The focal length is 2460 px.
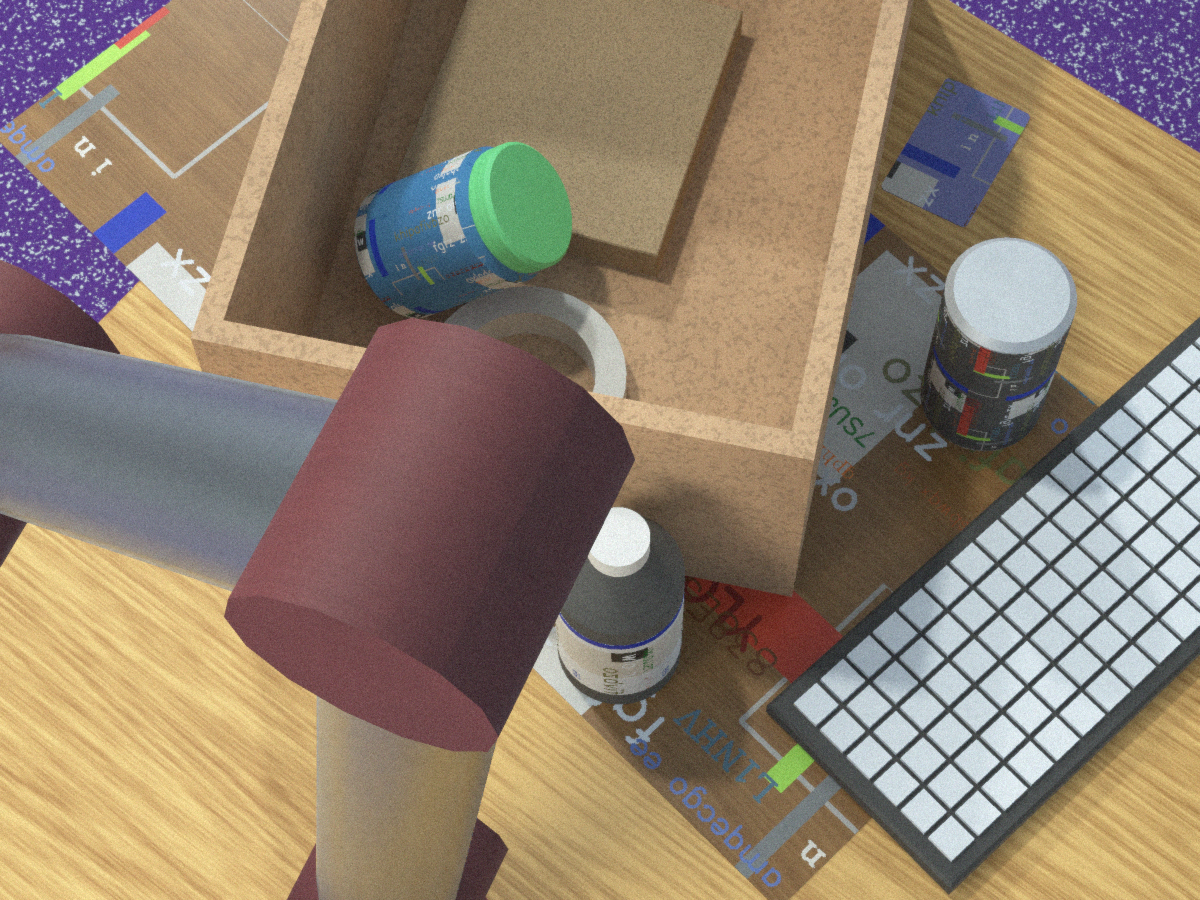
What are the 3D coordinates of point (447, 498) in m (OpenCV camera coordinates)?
(-0.037, 0.012, 0.596)

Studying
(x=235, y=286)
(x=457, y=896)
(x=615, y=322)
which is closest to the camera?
(x=457, y=896)

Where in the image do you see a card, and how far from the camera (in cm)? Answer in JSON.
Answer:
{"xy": [955, 152], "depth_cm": 140.2}

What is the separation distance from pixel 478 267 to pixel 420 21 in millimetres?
230

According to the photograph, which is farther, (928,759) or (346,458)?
(928,759)

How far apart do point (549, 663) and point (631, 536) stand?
15.1 centimetres

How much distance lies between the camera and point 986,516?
129.0cm

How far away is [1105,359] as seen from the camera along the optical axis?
1.346 m

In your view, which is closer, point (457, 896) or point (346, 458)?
point (346, 458)

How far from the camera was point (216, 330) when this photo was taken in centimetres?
116.6

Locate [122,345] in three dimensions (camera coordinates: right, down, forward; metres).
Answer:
(-0.264, -0.058, 1.356)

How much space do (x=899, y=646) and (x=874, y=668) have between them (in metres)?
0.018

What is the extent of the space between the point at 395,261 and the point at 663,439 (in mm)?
224

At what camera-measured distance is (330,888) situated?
952 mm

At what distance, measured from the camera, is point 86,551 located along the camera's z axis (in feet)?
4.277

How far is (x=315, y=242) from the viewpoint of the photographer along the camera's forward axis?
4.337 feet

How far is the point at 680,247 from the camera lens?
1.374 metres

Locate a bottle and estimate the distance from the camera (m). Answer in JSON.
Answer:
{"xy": [624, 612], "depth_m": 1.166}

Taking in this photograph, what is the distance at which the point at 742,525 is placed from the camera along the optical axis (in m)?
1.218
